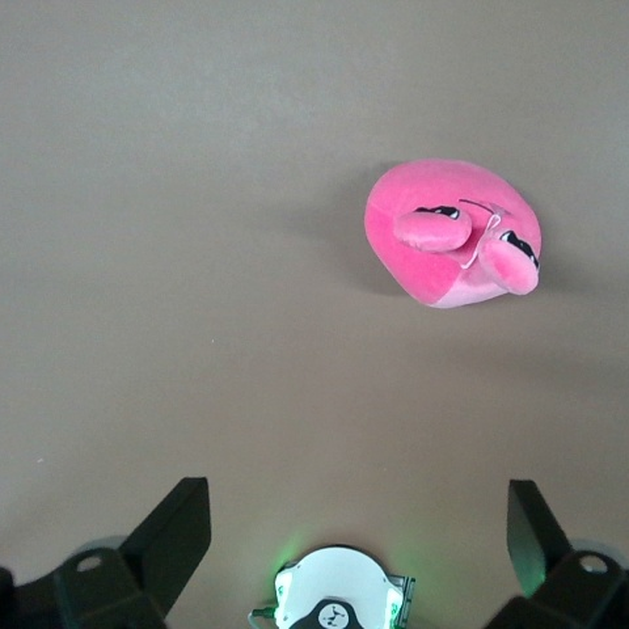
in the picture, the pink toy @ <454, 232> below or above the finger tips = above
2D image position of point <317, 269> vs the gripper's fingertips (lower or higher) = higher
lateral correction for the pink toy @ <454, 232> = right
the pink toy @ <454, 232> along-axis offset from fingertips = 237 millimeters
